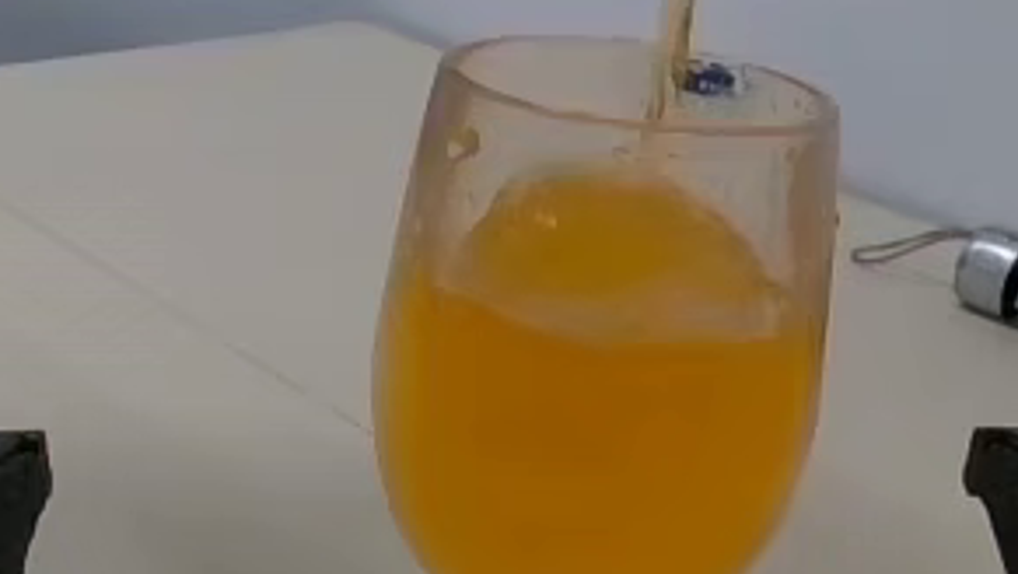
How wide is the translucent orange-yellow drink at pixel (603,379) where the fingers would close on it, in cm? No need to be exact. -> Looks like 7 centimeters.
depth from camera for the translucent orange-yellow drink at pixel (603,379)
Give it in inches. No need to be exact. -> Estimated at 8 inches.
